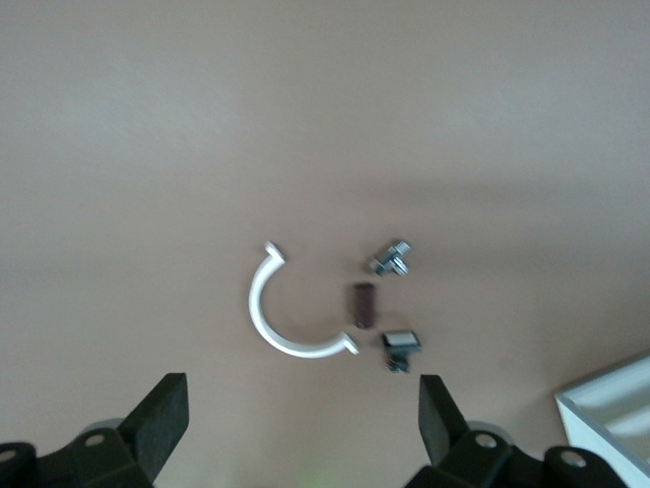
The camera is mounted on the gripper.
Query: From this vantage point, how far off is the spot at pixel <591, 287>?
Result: approx. 60.5 cm
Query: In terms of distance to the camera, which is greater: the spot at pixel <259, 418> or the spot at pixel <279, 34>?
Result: the spot at pixel <259, 418>
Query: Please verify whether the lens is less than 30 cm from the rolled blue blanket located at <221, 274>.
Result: not in view
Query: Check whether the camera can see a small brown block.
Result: yes
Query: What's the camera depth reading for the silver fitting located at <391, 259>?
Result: approx. 54.4 cm
